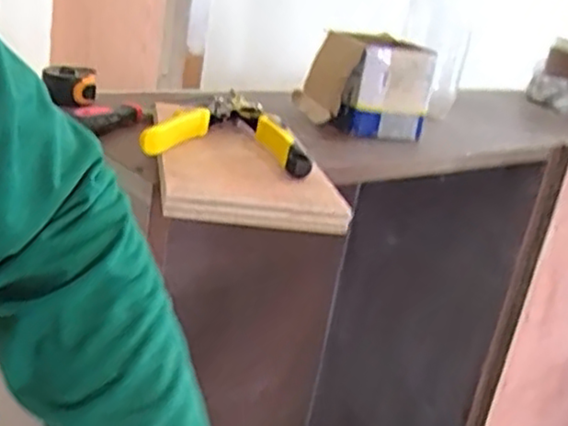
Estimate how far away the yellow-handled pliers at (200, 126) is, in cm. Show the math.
Edges: (139, 135), (312, 161)
Physical span across the view ≈ 15.8 cm
Span in the image = √((312 − 139)² + (161 − 135)²) = 175 px
Focal length ≈ 700 px
Distance from the camera = focal length × physical span / span in the image = 700 × 15.8 / 175 = 63.2 cm
